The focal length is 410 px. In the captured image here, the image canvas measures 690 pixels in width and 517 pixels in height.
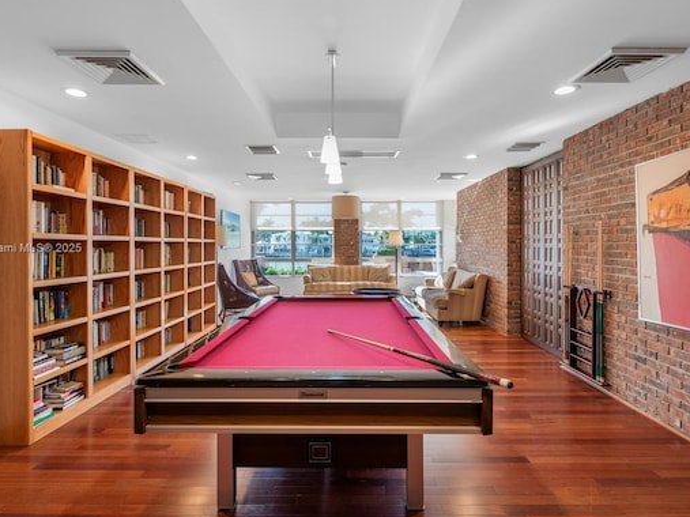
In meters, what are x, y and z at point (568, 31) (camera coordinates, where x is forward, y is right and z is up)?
(2.11, 1.16, 1.18)

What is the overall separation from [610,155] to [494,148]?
1.34 meters

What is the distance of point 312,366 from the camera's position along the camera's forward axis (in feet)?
5.84

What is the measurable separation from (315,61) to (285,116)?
101 centimetres

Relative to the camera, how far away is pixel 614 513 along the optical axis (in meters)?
2.11

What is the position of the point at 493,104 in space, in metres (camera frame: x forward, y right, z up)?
(3.20, 1.16, 1.21)

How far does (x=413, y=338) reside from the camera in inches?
91.2

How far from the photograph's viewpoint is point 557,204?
5008mm

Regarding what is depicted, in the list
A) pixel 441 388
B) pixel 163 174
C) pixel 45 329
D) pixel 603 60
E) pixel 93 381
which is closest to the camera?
pixel 441 388

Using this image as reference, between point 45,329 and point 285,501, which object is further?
point 45,329

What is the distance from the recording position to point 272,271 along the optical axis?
34.0ft

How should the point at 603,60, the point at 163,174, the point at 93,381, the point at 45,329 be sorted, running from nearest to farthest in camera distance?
the point at 603,60
the point at 45,329
the point at 93,381
the point at 163,174

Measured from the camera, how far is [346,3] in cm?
235

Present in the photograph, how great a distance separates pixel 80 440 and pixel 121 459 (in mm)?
483

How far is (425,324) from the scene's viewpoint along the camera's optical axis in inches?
97.2

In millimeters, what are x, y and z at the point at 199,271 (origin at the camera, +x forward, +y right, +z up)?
(5870, -2086, -181)

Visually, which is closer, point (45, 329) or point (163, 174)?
point (45, 329)

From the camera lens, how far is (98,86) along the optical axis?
2776 millimetres

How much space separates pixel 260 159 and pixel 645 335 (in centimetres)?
434

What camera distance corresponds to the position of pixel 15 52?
2287 mm

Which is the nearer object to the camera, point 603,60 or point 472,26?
point 472,26

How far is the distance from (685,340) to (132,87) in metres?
4.22

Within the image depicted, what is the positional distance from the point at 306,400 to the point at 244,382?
24 centimetres
